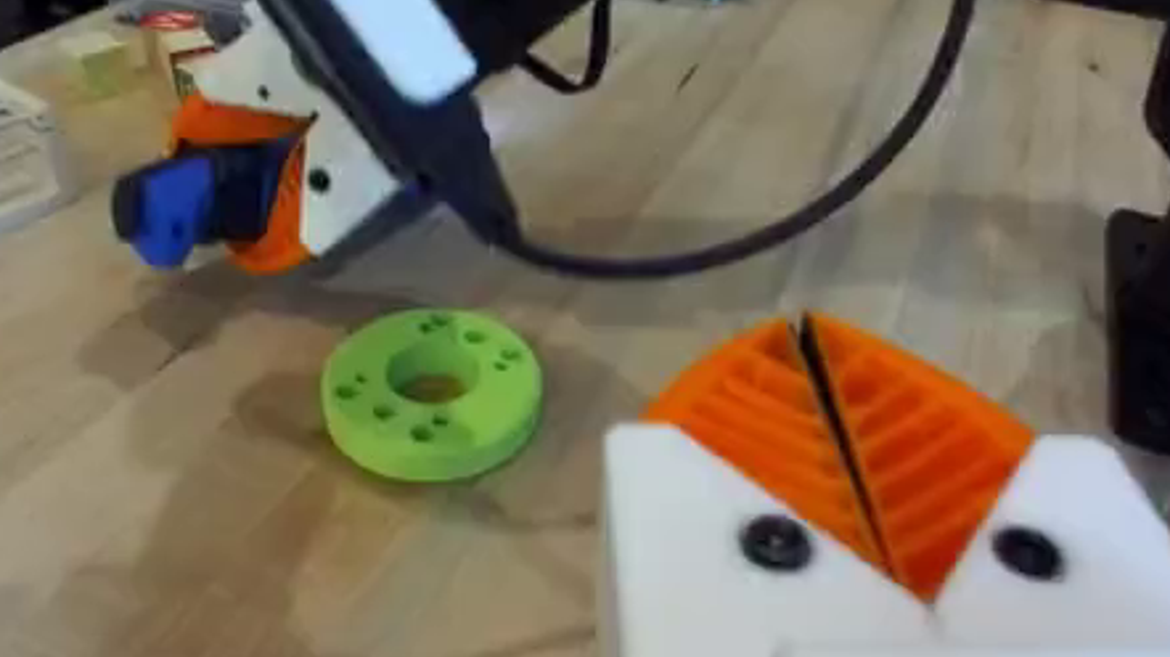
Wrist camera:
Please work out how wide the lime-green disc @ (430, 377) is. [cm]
8.6 cm
